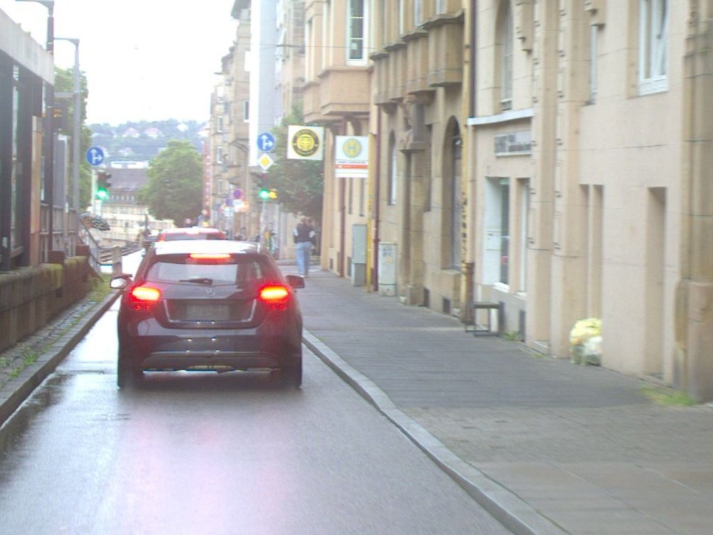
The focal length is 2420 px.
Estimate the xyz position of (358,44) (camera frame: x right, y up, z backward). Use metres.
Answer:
(0.06, 5.30, -58.13)

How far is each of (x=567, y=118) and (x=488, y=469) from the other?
44.9 feet

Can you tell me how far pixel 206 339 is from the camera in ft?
73.2

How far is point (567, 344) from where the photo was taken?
29.4 metres

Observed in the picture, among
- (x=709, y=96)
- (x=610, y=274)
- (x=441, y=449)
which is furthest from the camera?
(x=610, y=274)

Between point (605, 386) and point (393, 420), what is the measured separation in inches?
165

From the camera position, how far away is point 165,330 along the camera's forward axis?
22.2 m

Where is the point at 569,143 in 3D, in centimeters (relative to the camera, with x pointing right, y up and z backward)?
(258, 149, -2932)

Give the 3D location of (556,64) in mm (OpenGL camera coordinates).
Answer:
(2554, 2581, -30972)

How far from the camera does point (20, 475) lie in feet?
51.3

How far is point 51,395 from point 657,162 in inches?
248

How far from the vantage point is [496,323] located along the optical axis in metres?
36.4

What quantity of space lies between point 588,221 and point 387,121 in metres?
31.2

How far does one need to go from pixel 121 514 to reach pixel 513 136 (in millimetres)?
22052

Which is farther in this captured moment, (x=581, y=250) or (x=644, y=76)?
(x=581, y=250)

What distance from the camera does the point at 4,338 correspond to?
78.9 ft

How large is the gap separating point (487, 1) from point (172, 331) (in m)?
17.1

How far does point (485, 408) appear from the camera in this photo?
21.3 metres

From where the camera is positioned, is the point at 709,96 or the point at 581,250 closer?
the point at 709,96

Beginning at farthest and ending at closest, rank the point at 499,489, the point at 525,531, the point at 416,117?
1. the point at 416,117
2. the point at 499,489
3. the point at 525,531

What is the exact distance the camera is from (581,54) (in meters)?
27.4

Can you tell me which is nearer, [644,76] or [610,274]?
[644,76]

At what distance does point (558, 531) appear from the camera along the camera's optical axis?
40.2 feet
